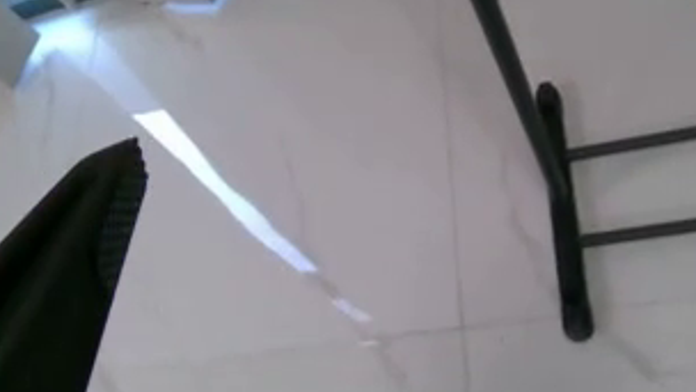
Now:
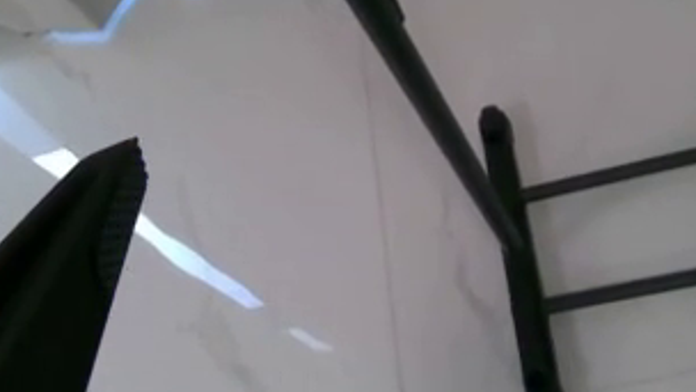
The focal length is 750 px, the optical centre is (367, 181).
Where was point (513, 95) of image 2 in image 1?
[566, 74]
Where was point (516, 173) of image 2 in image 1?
[563, 137]
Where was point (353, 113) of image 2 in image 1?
[429, 83]
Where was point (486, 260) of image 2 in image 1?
[535, 204]
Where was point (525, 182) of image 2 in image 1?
[570, 144]
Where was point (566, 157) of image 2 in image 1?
[607, 125]
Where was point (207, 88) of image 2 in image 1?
[304, 56]
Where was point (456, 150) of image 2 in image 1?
[525, 102]
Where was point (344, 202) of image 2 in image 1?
[419, 154]
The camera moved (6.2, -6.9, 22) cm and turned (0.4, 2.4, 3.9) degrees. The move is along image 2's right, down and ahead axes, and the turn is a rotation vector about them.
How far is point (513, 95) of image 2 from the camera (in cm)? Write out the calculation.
Match in image 1: (566, 74)
Lens distortion: small
With the camera's turn undone = (566, 74) rotated by (-0.4, -2.4, -3.9) degrees = (525, 68)
Shift in y = 68 - 95 = -27 px
Pixels from centre = 68 - 181 = -113 px
Depth = (focal length * move down - pixels from centre * move ahead) / shift = (750 * (-6.9) - (-113) * 22) / (-27) = (-5175 - (-2486)) / (-27) = -2689 / (-27) = 99.6 cm
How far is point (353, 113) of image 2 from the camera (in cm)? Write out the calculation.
Match in image 1: (429, 83)
Lens distortion: small
With the camera's turn undone = (429, 83) rotated by (-0.4, -2.4, -3.9) degrees = (391, 86)
Shift in x = 391 - 353 = 38 px
Pixels from centre = 391 - 367 = 24 px
Depth = (focal length * move right - pixels from centre * move ahead) / shift = (750 * 6.2 - 24 * 22) / 38 = (4650 - 528) / 38 = 4122 / 38 = 108.5 cm
